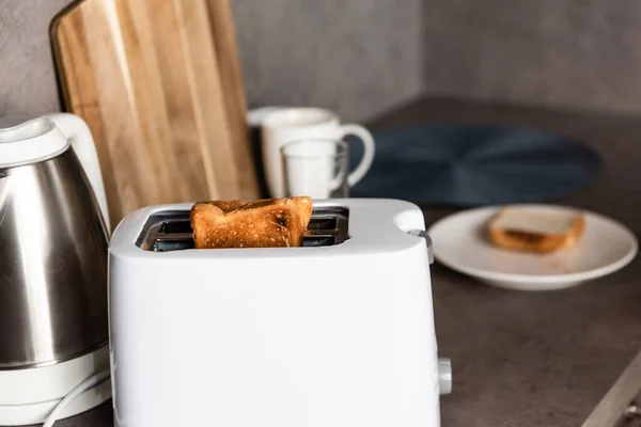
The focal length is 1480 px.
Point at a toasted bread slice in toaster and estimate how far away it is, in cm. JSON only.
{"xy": [251, 222], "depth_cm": 118.7}
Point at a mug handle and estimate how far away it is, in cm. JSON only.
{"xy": [365, 155], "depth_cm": 162.5}
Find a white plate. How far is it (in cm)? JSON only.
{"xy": [530, 268], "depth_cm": 152.7}
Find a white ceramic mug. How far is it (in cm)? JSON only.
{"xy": [307, 130], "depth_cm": 156.6}
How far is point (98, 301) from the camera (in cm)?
128.8
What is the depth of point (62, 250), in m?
1.258
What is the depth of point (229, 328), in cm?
114.6
